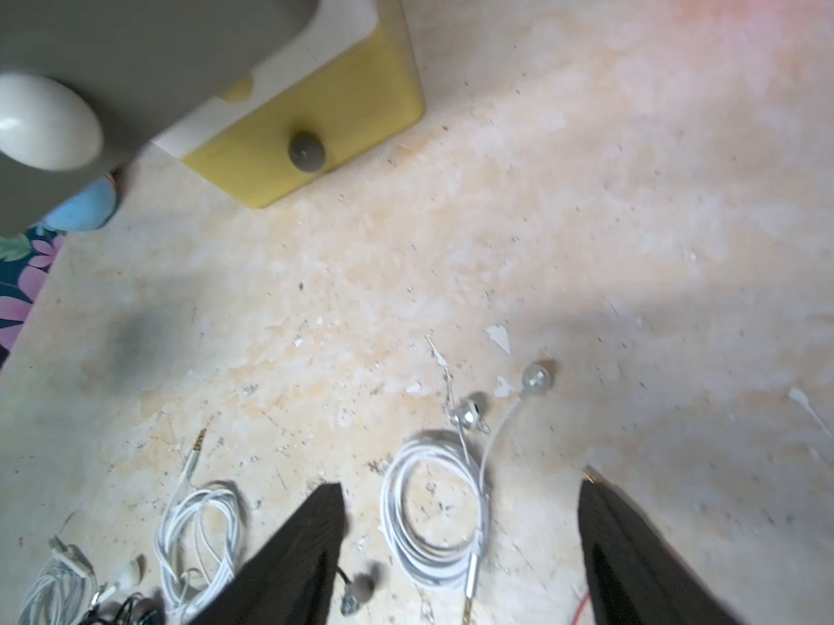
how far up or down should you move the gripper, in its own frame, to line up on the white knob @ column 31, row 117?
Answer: Go 8.6 cm up.
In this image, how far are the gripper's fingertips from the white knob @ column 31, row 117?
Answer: Something like 17.9 cm.
